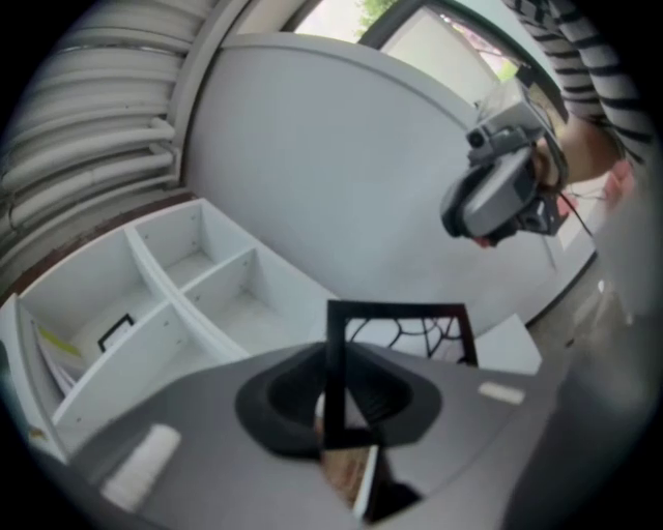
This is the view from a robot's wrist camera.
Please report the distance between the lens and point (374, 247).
It's 71.0 cm away.

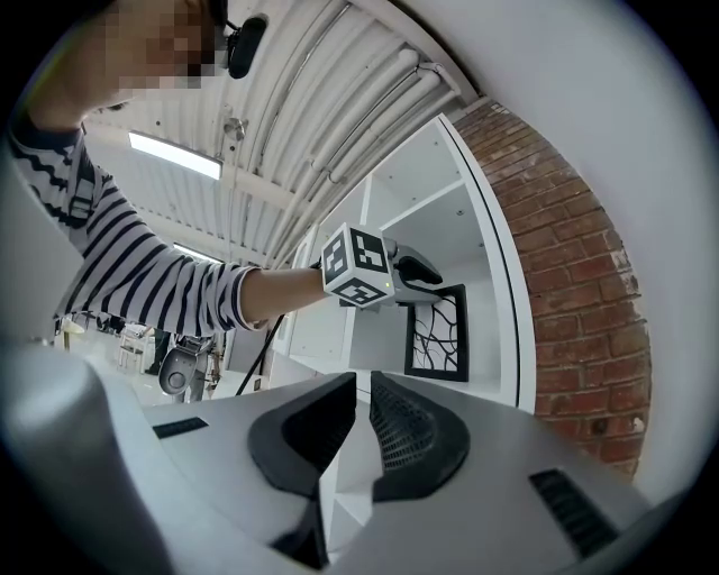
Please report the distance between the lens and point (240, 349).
It's 233.0 cm away.

